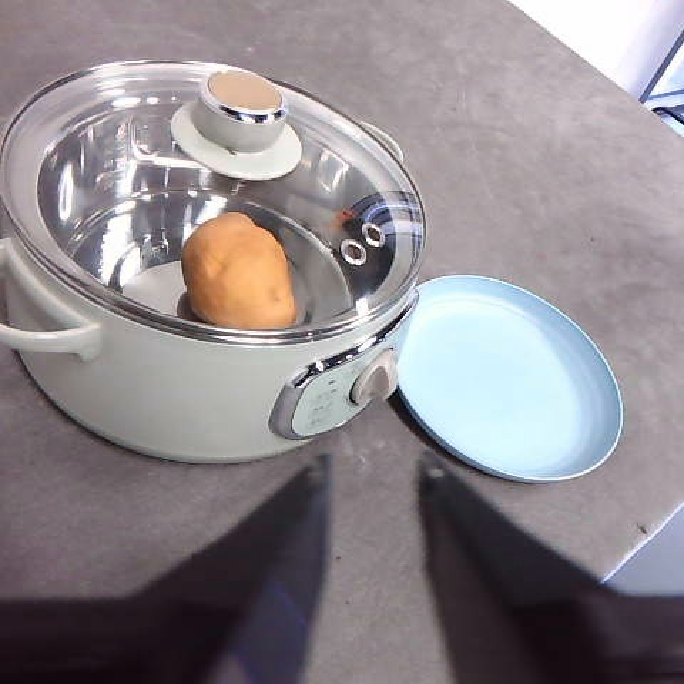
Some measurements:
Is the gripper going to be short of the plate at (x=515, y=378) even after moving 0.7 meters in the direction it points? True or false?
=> False.
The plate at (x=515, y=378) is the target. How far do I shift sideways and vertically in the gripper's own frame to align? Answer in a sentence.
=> To line the gripper up with the plate at (x=515, y=378) in its own frame, it should move 0.115 meters to the right and 0.142 meters down.
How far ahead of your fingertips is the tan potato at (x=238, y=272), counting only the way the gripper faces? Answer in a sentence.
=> The remaining forward travel before the fingers are even with the tan potato at (x=238, y=272) is 0.253 meters.
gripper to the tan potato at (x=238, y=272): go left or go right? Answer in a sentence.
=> The tan potato at (x=238, y=272) lies to the gripper's left.
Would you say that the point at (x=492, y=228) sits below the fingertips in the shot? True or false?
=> False.
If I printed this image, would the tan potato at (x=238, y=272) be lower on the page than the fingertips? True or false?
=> False.
